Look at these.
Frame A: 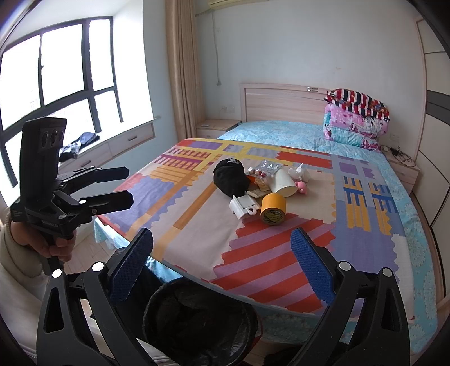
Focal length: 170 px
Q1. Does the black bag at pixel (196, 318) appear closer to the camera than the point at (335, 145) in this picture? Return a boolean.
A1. true

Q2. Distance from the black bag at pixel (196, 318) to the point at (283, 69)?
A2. 7.2ft

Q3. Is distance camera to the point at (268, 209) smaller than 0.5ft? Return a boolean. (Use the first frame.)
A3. false

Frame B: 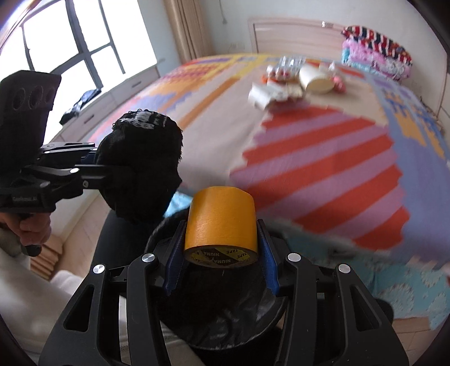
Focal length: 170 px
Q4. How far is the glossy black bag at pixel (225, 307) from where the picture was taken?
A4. 0.9ft

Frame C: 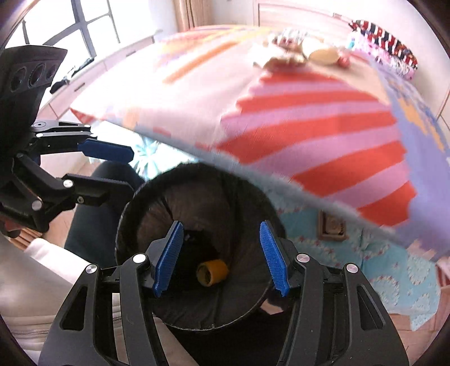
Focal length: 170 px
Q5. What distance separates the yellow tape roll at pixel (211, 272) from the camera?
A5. 0.9ft

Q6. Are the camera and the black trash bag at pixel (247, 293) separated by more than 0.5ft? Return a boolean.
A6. true

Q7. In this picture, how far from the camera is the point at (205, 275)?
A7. 0.9ft

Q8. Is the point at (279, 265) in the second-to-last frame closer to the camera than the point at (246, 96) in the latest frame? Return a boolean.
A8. true

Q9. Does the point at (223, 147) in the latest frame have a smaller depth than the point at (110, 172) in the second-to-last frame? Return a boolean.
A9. false

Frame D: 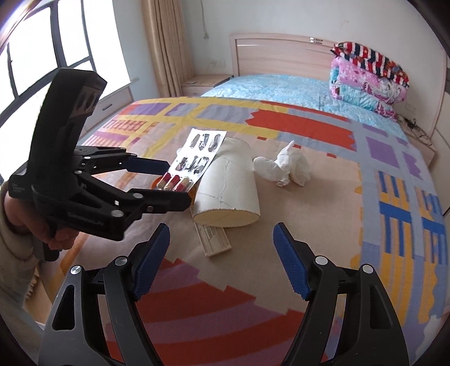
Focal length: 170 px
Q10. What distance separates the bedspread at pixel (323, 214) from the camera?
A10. 0.5ft

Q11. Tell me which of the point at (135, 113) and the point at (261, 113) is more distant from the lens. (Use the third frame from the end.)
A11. the point at (261, 113)

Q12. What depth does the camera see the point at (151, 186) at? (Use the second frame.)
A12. 0.4ft

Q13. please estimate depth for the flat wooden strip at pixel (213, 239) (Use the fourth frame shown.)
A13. 0.5ft

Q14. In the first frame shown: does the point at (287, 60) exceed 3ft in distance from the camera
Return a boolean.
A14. true

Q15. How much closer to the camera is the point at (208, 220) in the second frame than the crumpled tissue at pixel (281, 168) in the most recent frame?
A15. 0.2ft

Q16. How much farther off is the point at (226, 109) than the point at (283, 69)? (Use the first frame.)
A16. 2.1ft

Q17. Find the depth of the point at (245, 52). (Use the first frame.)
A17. 5.4ft

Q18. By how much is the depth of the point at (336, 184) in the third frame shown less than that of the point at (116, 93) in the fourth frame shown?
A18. 3.6ft

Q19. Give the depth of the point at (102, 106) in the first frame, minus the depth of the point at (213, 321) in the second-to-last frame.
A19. 4.8ft

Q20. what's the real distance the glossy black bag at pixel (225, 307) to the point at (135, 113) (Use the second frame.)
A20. 1.1ft

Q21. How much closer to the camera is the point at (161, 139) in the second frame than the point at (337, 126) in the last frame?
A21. 0.4ft

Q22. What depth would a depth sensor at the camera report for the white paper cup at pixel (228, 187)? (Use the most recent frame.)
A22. 0.5ft

